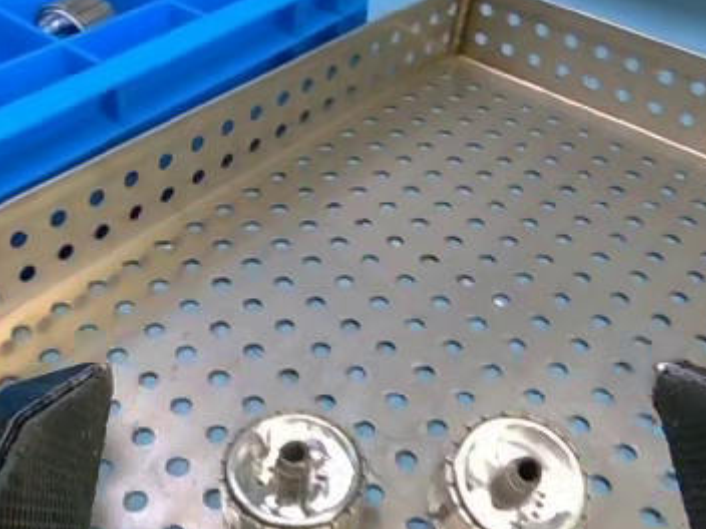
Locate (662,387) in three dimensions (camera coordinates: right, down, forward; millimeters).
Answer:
(40, 16, 103)

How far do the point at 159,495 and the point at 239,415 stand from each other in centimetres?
3.4

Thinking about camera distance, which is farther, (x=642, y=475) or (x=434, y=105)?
(x=434, y=105)

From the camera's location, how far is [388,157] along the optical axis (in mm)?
336

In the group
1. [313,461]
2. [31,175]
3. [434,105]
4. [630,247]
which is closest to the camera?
[313,461]

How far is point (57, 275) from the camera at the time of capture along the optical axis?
0.26 meters

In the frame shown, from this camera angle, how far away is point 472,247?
29.6 cm

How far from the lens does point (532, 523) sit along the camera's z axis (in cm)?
18.8

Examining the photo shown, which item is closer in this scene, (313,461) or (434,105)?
(313,461)

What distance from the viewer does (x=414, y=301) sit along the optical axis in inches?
10.71

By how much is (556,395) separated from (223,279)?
117mm

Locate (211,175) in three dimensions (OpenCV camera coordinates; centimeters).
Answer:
(-5.4, -3.4, 30.2)

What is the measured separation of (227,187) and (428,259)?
0.277 feet

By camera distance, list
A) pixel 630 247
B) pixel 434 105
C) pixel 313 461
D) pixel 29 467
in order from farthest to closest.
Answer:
pixel 434 105, pixel 630 247, pixel 313 461, pixel 29 467

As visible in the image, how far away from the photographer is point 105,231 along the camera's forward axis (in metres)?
0.27

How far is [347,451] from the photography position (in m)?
0.20

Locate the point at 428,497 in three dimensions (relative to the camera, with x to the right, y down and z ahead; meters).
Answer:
(0.020, 0.064, 0.212)

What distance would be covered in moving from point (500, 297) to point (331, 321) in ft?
0.20

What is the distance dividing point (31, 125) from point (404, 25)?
18.8 cm

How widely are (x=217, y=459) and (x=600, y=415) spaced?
0.12 metres

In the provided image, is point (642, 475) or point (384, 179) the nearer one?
point (642, 475)

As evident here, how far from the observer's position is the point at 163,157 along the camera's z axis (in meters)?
0.28

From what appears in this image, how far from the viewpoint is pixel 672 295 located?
0.29 meters
